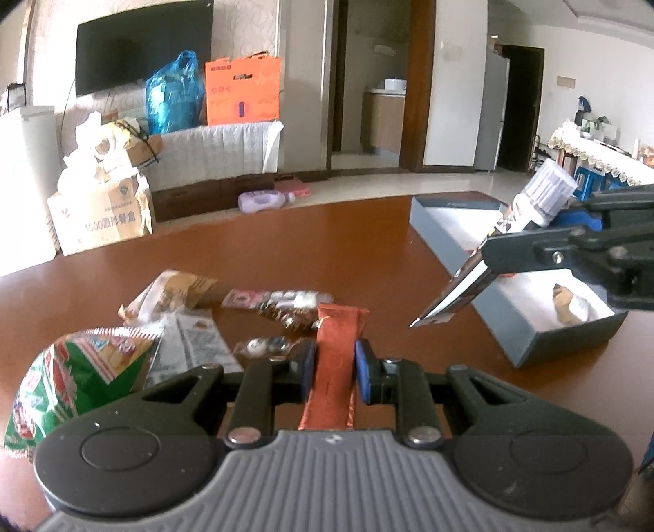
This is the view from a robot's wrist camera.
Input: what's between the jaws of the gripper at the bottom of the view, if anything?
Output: it has a long, narrow red-orange packet between its jaws.
Input: Using depth, how far is the spot at (x=105, y=309) from the orange packet located at (x=336, y=360) (cm)? Just the number.
Output: 26.1
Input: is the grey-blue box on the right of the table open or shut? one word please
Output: open
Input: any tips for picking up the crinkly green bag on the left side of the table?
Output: pinch it gently, don't crush it
